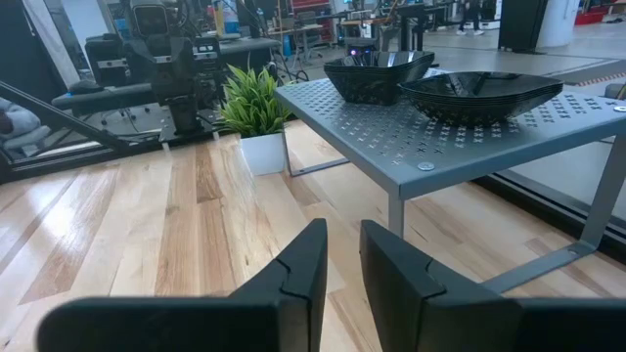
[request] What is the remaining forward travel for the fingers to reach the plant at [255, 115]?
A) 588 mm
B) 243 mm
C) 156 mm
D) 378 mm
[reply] D) 378 mm
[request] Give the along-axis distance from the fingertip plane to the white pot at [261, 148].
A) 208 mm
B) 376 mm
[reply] B) 376 mm
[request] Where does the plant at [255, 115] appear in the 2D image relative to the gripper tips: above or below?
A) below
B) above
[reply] B) above
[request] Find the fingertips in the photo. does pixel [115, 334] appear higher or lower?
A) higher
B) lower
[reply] B) lower
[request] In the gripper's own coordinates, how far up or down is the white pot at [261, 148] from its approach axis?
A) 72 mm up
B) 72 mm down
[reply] B) 72 mm down
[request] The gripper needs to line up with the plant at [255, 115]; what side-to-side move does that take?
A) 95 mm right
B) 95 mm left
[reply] B) 95 mm left
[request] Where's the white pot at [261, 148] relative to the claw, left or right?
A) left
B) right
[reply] A) left
